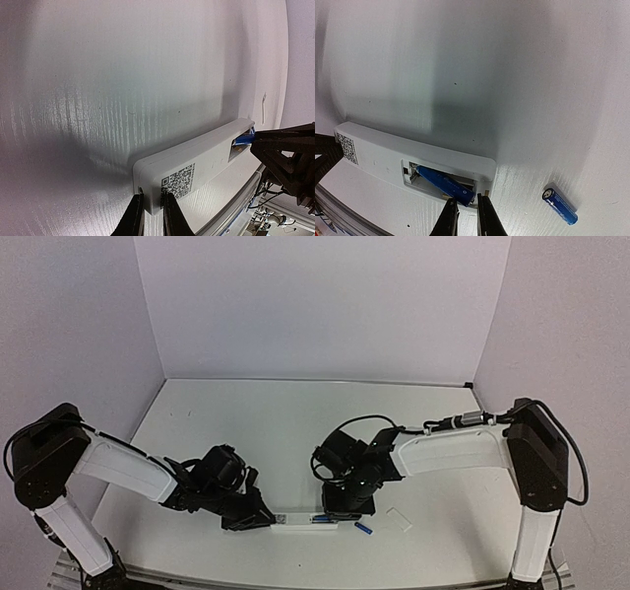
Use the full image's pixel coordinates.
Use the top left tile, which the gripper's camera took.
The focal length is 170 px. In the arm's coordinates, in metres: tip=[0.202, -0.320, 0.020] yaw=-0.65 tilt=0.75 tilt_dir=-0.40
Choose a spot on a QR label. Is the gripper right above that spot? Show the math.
QR label: at (178, 181)
Where the gripper would land: (152, 201)
Error right in the picture ≈ 0.015 m
Error up in the picture ≈ 0.011 m
Picture right, in the arm's axes = (cos(yaw), sin(yaw)) = (cos(-0.65), sin(-0.65)) = (0.796, -0.605)
Picture up, in the arm's axes = (-sin(yaw), cos(yaw)) = (0.605, 0.796)
Move = error right × picture right + error up × picture up = 0.015 × (0.796, -0.605) + 0.011 × (0.605, 0.796) = (0.019, 0.000) m
Target = tip + move = (0.202, -0.320) + (0.019, 0.000) = (0.221, -0.320) m
Length of the move = √(0.019² + 0.000²) = 0.019 m
Lined up (within 0.02 m)? 0.019 < 0.02, so yes
